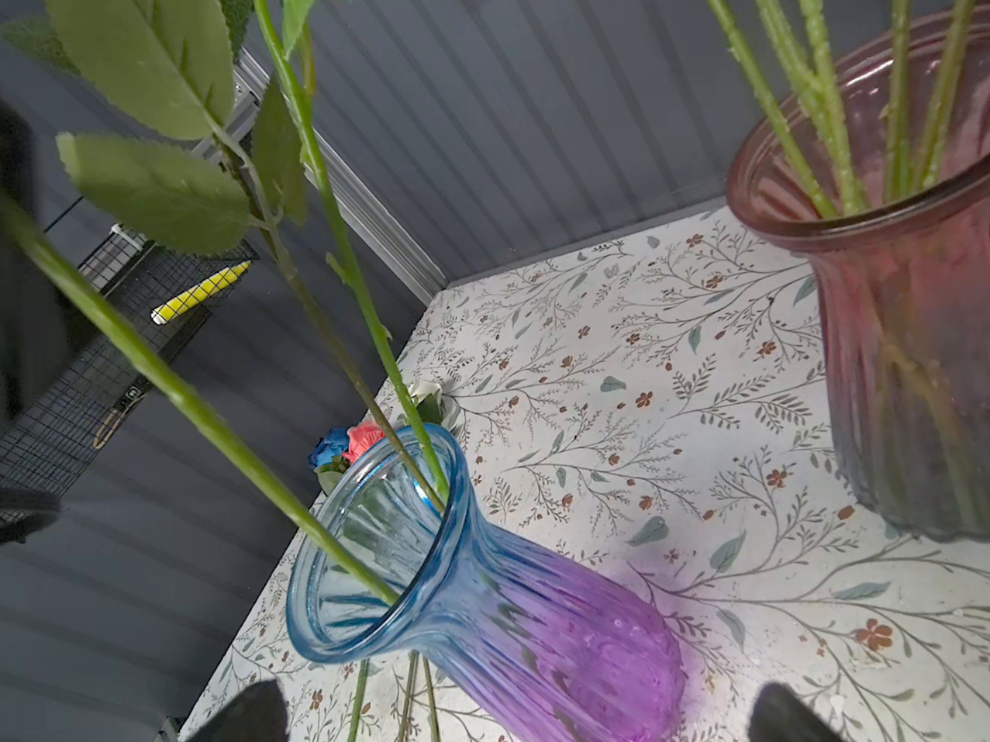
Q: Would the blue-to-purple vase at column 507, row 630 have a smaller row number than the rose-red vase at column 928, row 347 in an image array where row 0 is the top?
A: no
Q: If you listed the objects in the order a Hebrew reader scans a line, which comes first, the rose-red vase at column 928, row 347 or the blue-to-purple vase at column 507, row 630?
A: the rose-red vase
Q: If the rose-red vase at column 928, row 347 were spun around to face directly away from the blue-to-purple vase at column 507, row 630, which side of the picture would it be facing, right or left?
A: right
